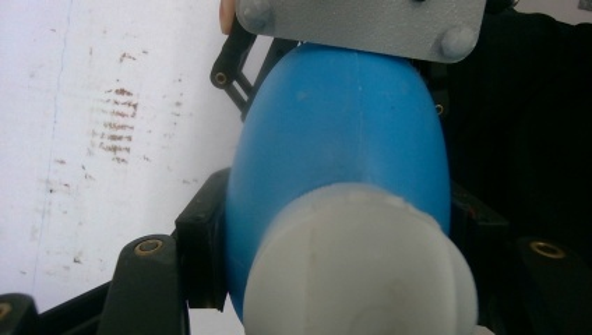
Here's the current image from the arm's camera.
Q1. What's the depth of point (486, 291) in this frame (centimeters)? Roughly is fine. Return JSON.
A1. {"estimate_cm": 8}

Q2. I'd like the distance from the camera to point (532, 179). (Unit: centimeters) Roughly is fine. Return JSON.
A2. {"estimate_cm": 33}

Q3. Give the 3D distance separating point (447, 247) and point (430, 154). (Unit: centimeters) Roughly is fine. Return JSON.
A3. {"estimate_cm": 3}

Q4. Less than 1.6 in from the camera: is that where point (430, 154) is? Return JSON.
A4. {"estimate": false}

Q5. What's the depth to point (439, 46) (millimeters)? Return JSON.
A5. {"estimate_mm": 85}

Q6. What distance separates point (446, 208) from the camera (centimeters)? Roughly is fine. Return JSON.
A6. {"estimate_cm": 8}

